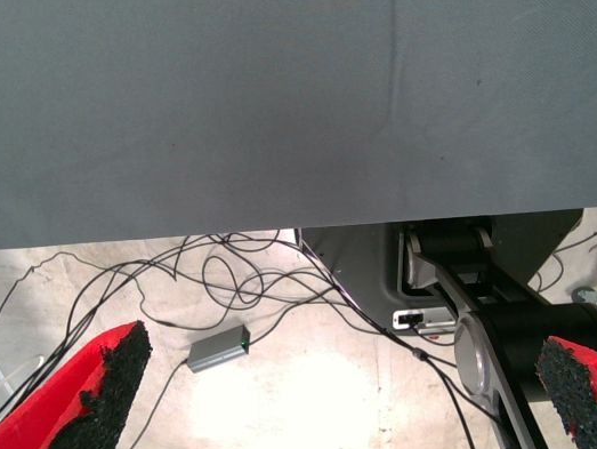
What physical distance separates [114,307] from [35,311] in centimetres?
26.5

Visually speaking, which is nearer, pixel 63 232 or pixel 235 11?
pixel 235 11

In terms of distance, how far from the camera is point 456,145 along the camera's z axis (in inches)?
10.19

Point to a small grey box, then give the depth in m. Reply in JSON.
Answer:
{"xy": [217, 349], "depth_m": 1.431}

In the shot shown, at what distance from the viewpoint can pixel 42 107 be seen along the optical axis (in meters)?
0.24

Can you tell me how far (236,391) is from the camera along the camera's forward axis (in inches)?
64.59

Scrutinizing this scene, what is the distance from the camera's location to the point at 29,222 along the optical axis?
27.7 centimetres

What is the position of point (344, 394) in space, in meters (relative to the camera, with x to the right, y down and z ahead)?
(0.174, 0.647, 1.660)

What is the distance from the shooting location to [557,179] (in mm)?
271

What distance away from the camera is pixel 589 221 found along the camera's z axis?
1292 mm

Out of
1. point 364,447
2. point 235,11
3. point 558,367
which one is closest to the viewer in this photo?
point 558,367

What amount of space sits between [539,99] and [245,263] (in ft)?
3.80

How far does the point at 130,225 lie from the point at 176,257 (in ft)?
3.60

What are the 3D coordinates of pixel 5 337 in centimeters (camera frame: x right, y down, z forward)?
(-100.5, 38.8, 150.6)

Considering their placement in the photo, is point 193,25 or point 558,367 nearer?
point 558,367

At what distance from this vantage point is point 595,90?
245mm

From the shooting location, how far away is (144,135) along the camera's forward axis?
0.25 meters

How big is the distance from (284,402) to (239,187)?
157.7 cm
